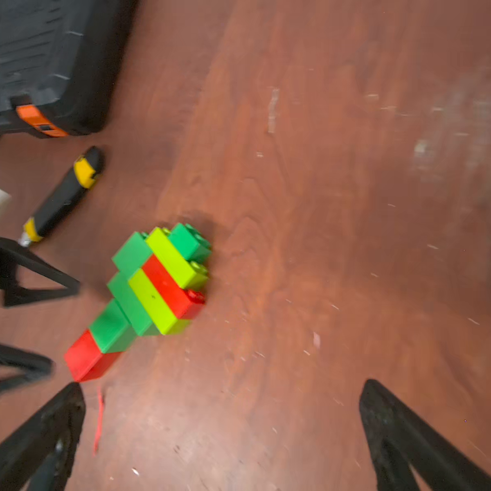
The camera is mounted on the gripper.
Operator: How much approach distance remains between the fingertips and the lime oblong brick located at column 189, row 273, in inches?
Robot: 5.9 inches.
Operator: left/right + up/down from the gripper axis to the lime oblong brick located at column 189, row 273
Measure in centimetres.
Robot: Left 3.3 centimetres and down 4.9 centimetres.
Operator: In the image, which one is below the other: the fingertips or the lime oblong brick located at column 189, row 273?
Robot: The fingertips.
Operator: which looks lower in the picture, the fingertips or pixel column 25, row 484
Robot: Pixel column 25, row 484.
